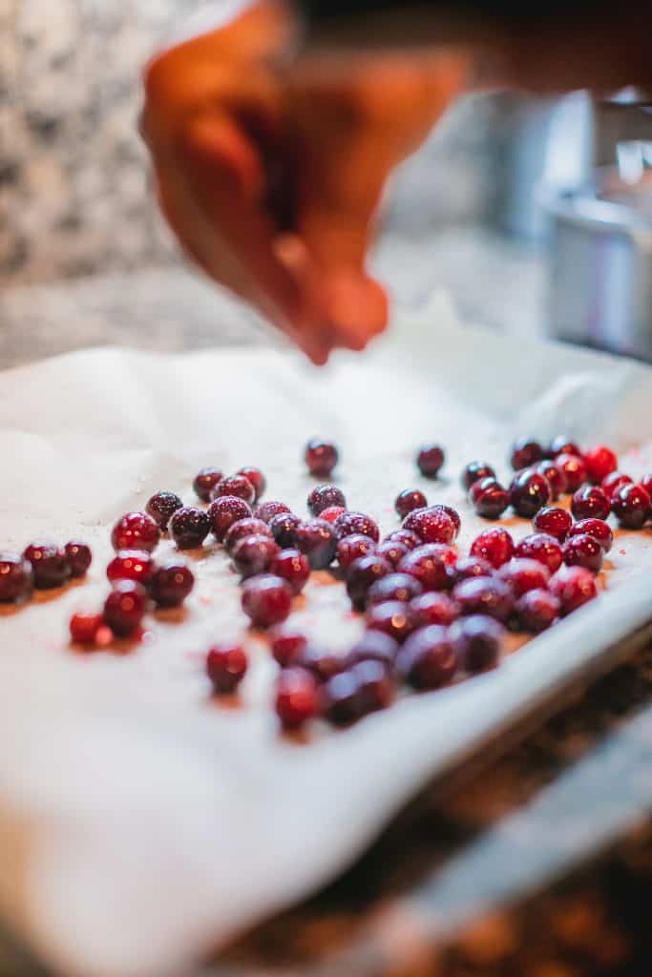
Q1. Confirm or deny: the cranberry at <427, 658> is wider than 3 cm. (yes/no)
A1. No.

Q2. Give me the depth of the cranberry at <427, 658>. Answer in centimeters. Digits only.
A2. 39.1

